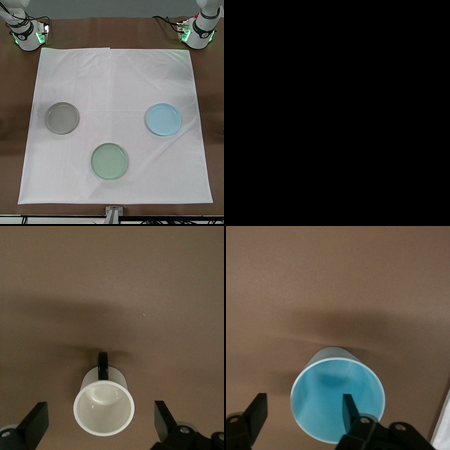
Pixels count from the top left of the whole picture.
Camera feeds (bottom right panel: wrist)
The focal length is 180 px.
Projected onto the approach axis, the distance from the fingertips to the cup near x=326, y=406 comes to three centimetres.
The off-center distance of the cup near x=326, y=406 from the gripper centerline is two centimetres right.
